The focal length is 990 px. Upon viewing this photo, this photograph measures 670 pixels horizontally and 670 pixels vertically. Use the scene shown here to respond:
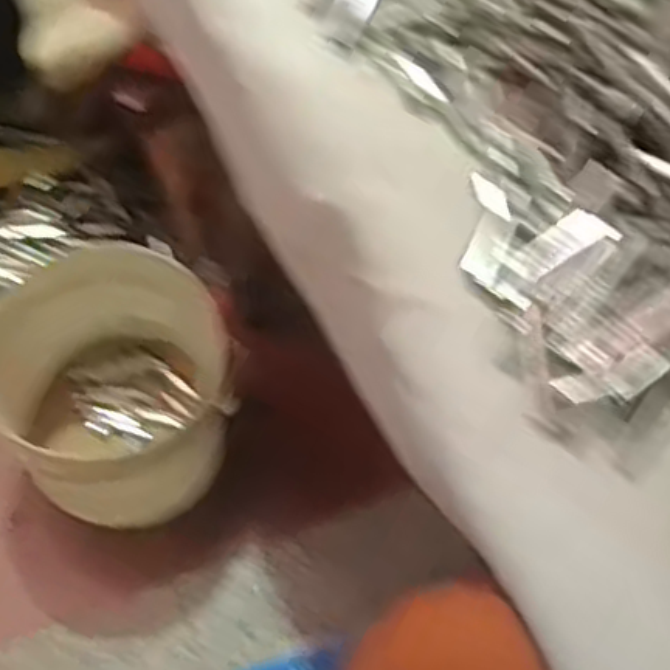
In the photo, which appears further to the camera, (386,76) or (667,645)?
(386,76)

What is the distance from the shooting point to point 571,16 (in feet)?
1.86

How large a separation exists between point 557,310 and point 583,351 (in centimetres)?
2.6

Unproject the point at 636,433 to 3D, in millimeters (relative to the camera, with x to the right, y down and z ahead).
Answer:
(144, 49, 501)

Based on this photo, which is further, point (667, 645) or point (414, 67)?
point (414, 67)

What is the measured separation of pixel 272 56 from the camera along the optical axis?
0.64 meters

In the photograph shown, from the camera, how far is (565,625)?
45.2cm

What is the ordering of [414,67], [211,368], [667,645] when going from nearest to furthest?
[667,645] → [414,67] → [211,368]

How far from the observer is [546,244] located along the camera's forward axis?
541mm

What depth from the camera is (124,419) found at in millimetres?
998

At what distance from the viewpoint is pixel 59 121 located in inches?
48.06

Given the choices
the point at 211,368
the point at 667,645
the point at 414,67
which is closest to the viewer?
the point at 667,645

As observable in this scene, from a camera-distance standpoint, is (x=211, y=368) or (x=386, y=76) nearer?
(x=386, y=76)

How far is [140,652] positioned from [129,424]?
231mm

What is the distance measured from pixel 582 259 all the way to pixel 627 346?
0.05m

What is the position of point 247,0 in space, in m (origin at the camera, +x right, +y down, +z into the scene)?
(-0.058, -0.213, 0.648)

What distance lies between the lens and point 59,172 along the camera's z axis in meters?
1.26

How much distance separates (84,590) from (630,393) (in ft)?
2.07

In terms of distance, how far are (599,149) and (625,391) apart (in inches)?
5.24

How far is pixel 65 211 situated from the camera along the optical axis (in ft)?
4.08

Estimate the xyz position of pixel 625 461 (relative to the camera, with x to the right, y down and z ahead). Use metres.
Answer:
(0.138, 0.062, 0.496)

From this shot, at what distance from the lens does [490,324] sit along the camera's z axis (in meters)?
0.52

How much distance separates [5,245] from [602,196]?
849 mm
